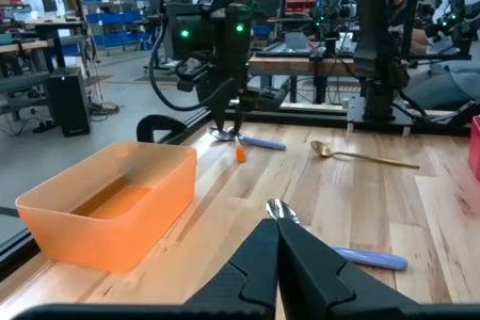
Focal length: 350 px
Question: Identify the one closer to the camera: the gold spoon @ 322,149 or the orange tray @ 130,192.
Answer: The orange tray, it seems.

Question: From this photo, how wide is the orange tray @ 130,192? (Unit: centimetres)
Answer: Just about 19 cm.

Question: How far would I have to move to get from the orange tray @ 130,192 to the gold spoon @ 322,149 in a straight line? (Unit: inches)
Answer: Around 13 in.

